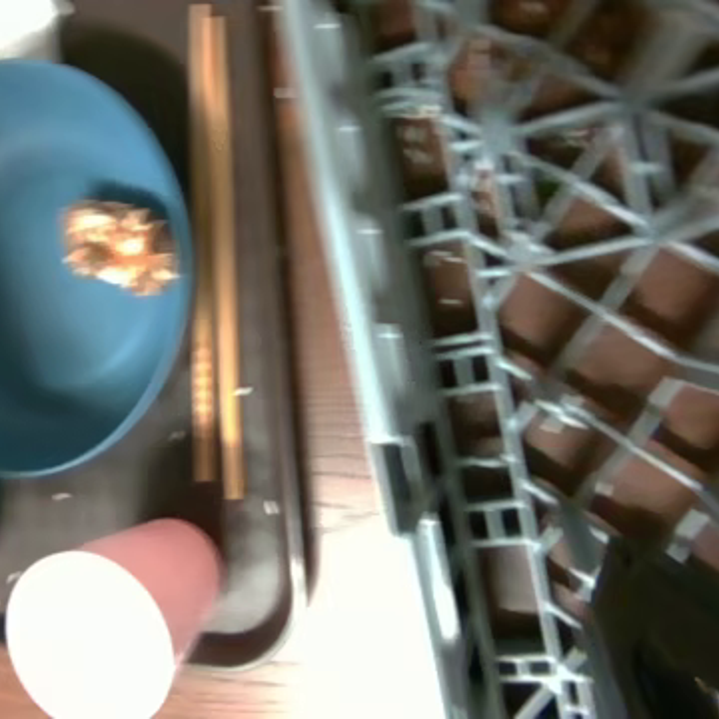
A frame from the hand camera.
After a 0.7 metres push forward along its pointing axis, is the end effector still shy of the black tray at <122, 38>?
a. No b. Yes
a

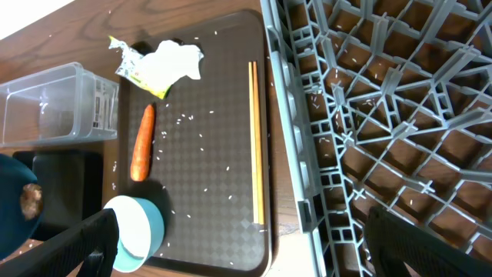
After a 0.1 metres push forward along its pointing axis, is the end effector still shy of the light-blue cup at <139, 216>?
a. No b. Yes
b

